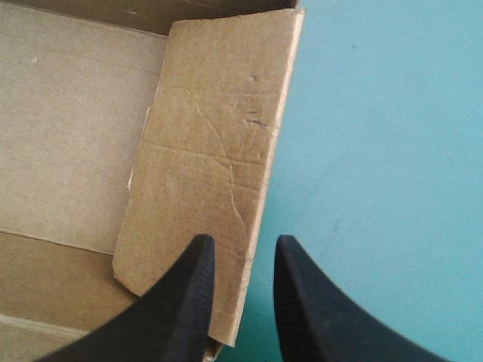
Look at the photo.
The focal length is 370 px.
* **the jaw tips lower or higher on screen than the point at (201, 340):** Higher
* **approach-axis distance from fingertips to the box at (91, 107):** 18.5 cm
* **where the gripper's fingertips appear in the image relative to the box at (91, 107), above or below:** Below
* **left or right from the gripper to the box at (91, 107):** Left
